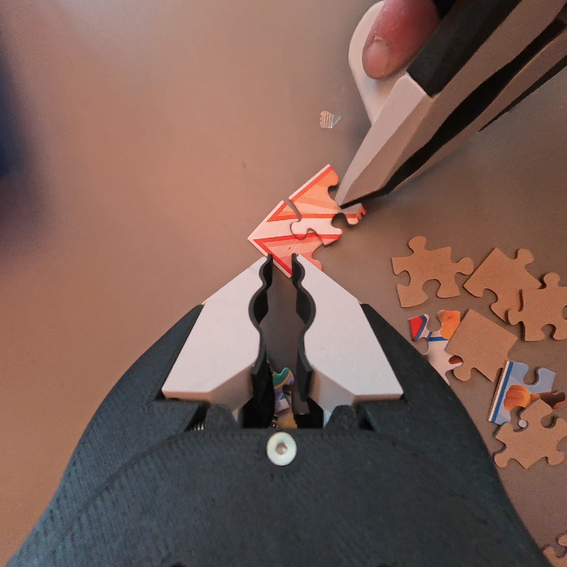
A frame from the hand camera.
- nearest to cam (pixel [250, 558]|pixel [561, 504]): pixel [250, 558]
- measured depth of pixel [327, 197]: 15.3 cm
- distance camera to pixel [368, 290]: 15.6 cm
- pixel [148, 33] z distance from camera: 14.9 cm
